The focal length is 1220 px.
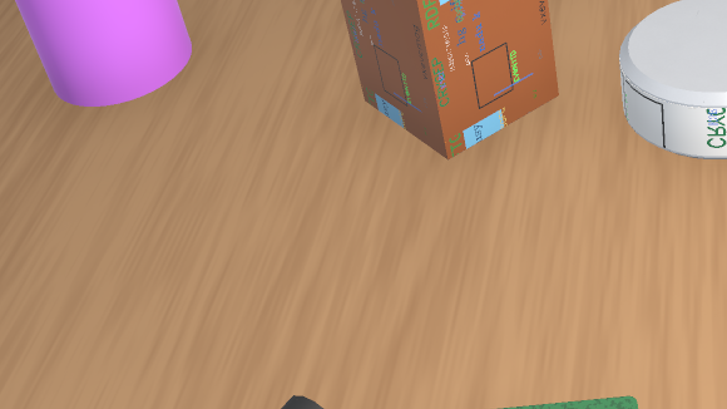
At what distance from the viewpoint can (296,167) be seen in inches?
22.47

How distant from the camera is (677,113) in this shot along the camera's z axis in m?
0.504

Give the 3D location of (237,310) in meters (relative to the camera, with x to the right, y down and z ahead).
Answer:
(-0.052, 0.044, 0.502)

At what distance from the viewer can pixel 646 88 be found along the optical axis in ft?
1.675

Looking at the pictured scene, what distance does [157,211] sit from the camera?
566mm

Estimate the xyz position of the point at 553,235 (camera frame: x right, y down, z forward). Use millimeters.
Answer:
(78, 13, 499)

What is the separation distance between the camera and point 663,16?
0.544 m

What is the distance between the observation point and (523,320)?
0.465 metres

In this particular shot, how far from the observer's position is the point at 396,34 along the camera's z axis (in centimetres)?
53.2

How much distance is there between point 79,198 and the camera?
1.923 feet

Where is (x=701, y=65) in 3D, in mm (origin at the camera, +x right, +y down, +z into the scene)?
(142, -58, 510)

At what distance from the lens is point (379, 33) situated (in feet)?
1.795
